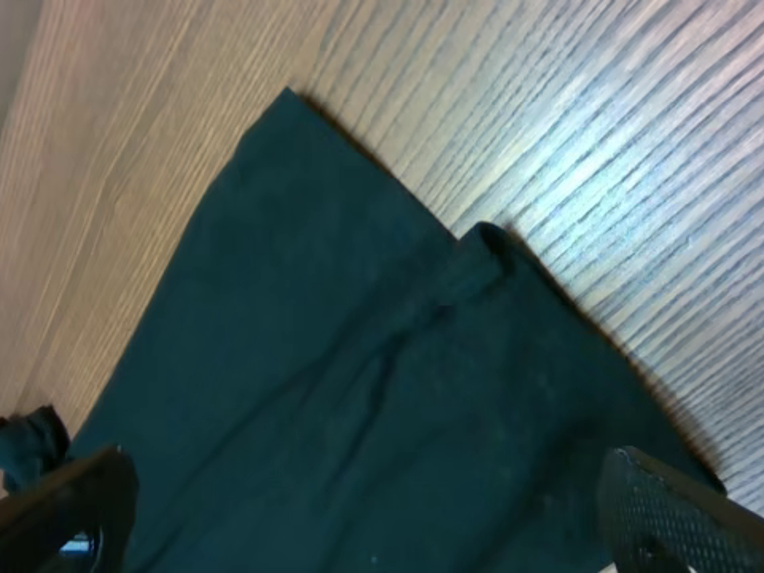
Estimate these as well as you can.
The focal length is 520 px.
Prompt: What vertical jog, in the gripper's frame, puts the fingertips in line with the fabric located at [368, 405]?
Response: down by 9.7 centimeters

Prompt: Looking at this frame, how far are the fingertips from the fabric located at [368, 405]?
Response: 17.5 centimeters

